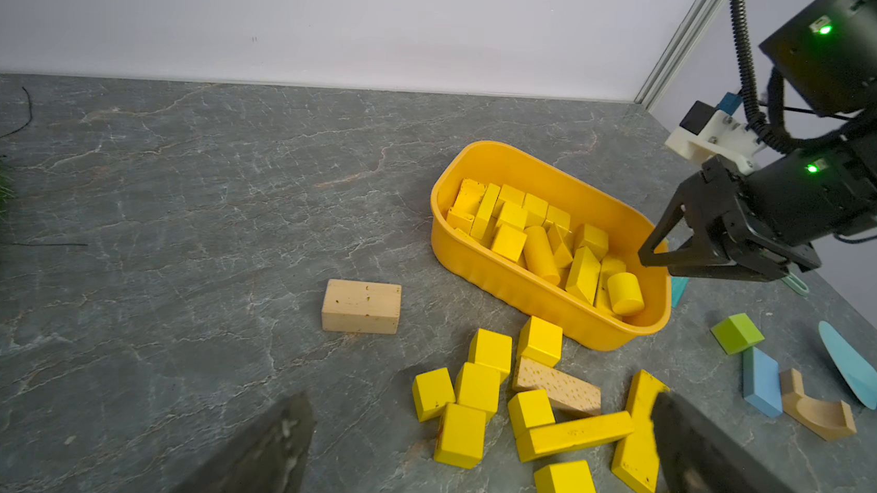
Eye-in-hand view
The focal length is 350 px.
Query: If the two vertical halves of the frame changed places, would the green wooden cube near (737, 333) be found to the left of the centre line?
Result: Yes
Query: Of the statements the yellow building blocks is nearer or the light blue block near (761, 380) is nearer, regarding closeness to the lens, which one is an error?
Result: The light blue block is nearer
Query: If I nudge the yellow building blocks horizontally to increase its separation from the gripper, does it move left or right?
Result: Right
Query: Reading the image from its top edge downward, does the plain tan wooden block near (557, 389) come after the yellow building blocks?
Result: No
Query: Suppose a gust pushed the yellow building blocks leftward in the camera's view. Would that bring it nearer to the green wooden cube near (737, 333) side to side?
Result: No
